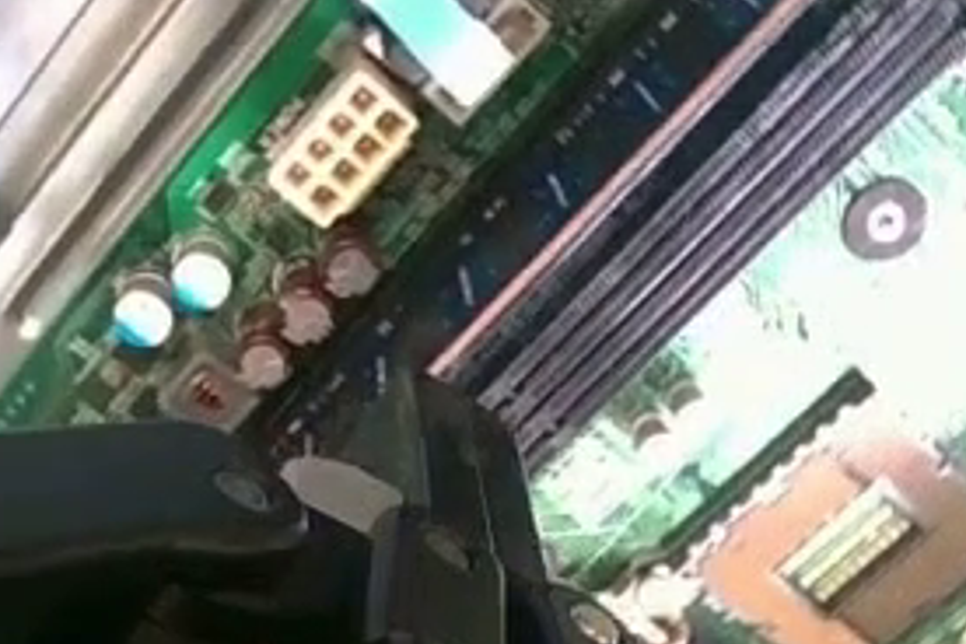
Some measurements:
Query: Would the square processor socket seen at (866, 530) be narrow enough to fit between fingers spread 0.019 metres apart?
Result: no
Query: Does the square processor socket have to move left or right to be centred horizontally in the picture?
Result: left
